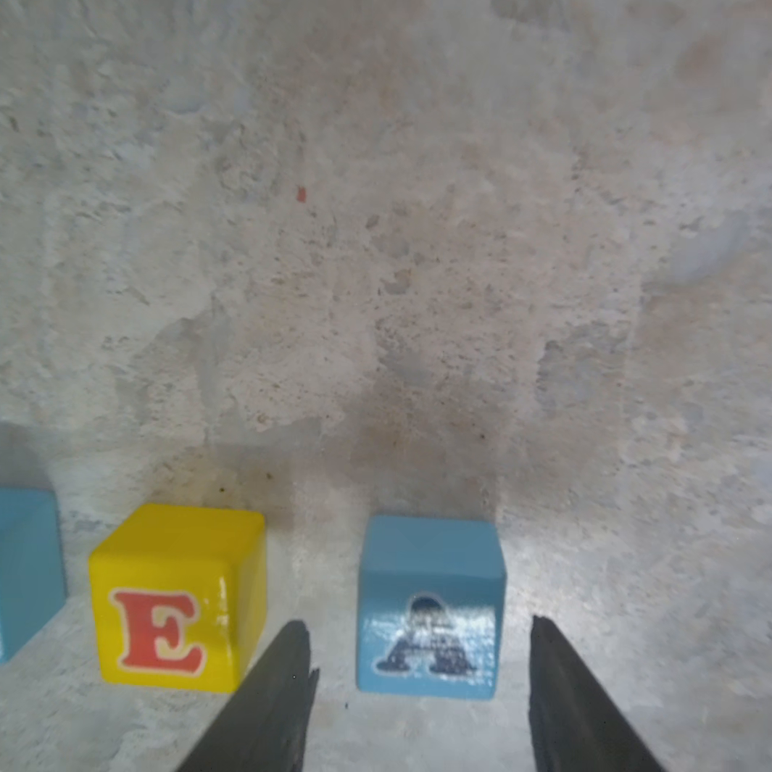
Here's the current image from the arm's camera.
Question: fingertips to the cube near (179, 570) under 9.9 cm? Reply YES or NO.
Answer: YES

